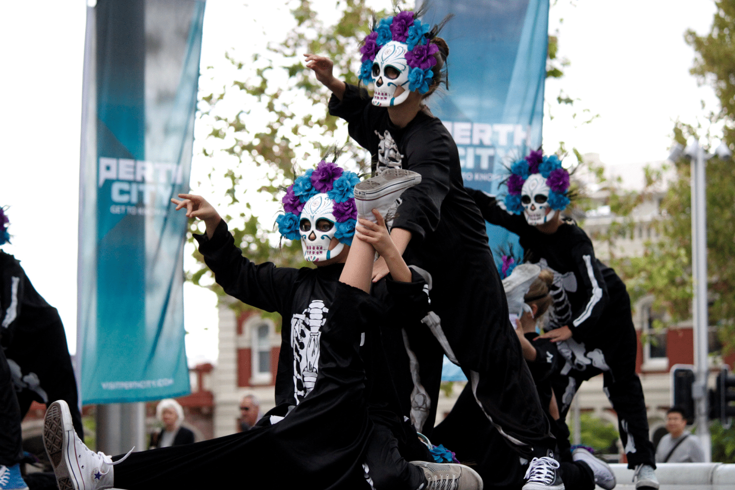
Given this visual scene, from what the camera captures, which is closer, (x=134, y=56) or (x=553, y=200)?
(x=553, y=200)

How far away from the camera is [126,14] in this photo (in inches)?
608

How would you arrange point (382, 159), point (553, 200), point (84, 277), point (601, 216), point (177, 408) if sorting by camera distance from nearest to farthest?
point (382, 159) → point (553, 200) → point (84, 277) → point (177, 408) → point (601, 216)

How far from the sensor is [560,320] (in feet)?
38.1

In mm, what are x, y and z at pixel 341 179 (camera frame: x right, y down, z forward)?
(-117, -297, 8383)

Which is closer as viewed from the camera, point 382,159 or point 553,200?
point 382,159

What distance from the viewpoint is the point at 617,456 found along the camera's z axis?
33.4m

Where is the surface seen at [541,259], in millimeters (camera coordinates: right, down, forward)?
(1062, 91, 11266)

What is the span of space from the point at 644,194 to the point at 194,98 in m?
22.5

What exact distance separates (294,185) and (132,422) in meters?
8.87

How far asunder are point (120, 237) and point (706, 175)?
83.7 feet

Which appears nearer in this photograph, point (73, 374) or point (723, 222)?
point (73, 374)

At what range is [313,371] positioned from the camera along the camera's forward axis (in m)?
7.98

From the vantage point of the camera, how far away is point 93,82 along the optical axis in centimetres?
1517

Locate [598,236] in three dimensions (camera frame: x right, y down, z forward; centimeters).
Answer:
(382, -14, 3053)

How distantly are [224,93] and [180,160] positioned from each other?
874cm

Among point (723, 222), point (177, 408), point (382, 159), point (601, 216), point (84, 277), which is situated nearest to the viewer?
point (382, 159)

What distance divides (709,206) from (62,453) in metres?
32.1

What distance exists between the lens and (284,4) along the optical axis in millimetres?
24687

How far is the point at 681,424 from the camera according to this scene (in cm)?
1802

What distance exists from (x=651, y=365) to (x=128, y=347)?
41906mm

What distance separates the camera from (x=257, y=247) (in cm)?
2348

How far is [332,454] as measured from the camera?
734cm
